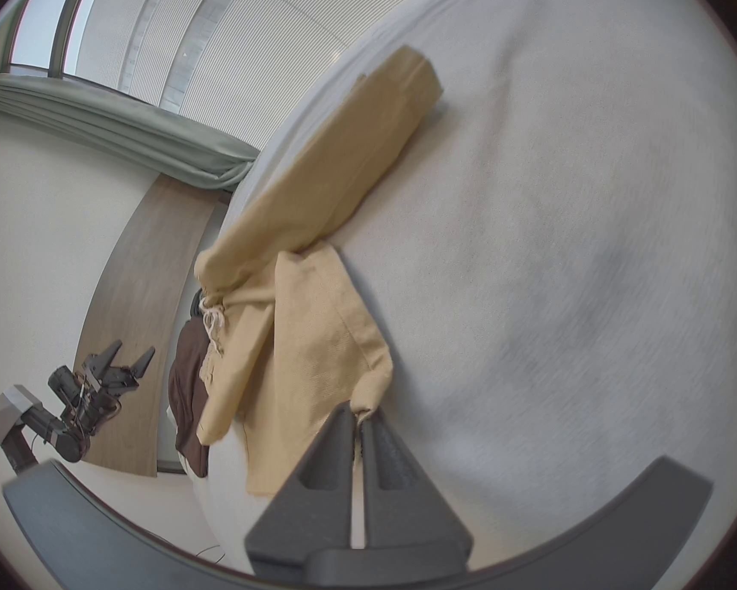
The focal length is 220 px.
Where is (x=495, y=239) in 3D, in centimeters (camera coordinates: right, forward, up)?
(4.9, 7.8, 2.1)

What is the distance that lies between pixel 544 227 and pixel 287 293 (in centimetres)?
13.6

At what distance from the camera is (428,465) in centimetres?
7.4

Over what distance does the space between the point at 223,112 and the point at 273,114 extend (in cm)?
26.9

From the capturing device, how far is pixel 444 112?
10.9cm

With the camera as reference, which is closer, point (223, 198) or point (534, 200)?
point (534, 200)

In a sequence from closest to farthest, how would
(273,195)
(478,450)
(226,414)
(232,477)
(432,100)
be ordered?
(478,450) → (432,100) → (273,195) → (226,414) → (232,477)

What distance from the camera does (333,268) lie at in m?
0.134

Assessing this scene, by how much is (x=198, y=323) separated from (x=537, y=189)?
1.996ft

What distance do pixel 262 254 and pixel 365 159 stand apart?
13.1 centimetres

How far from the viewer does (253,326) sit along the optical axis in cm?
19.1

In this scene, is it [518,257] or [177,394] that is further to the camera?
[177,394]

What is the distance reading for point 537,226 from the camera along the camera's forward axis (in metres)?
0.067

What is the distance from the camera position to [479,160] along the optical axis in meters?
0.088

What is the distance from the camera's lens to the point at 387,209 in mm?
126

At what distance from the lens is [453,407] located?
0.075 metres

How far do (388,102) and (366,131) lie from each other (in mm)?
21

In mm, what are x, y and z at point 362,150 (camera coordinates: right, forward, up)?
(-2, 116, 86)

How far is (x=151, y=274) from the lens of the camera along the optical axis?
0.720 meters

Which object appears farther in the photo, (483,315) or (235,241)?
(235,241)

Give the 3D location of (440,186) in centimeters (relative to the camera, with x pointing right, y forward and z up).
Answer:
(3.6, 10.1, 5.4)

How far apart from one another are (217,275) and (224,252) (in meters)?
0.062

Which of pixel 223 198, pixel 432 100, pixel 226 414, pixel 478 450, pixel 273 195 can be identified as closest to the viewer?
pixel 478 450
